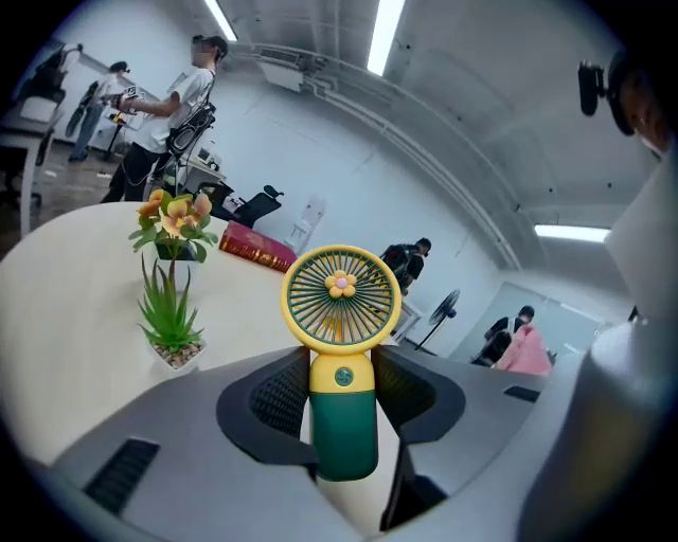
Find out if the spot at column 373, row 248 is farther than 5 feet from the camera yep
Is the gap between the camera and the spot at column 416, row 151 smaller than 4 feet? nope
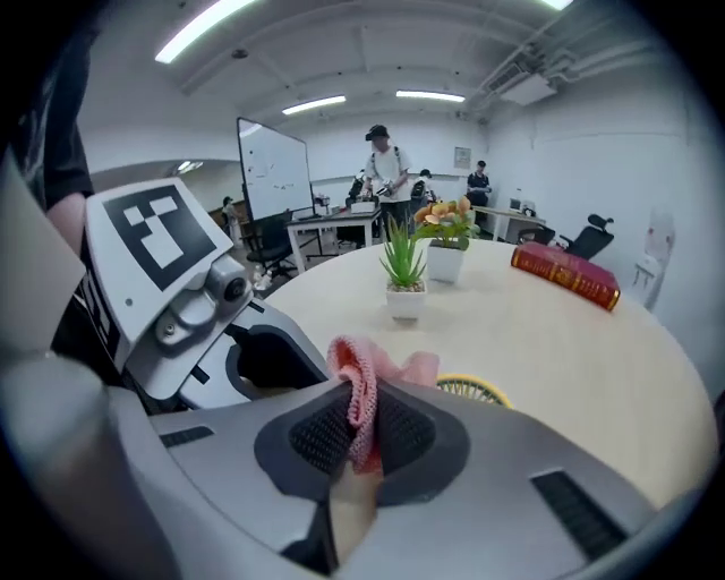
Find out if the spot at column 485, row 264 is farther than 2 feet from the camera nope
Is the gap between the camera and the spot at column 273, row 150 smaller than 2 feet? nope
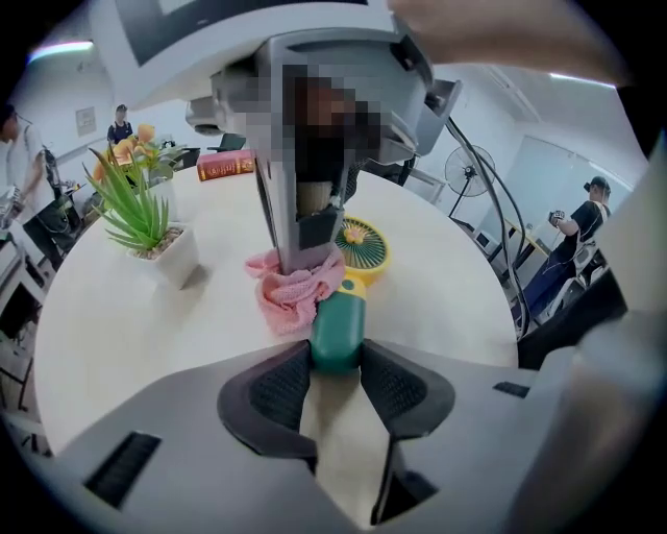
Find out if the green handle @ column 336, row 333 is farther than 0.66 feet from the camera nope
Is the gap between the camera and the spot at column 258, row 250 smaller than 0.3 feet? nope
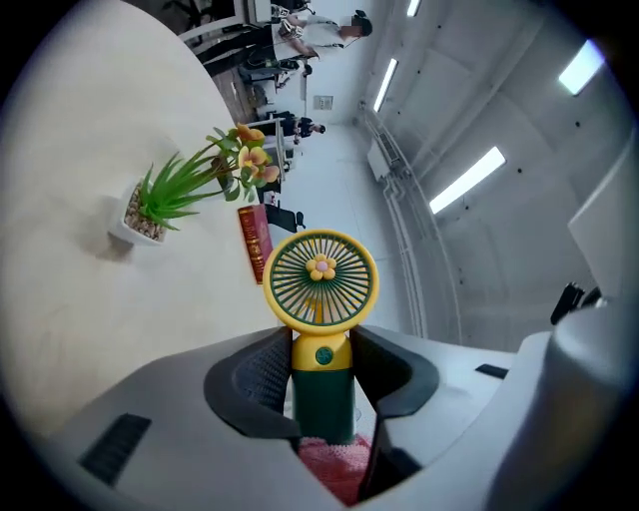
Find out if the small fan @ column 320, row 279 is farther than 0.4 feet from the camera nope
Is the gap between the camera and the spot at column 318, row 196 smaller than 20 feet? yep
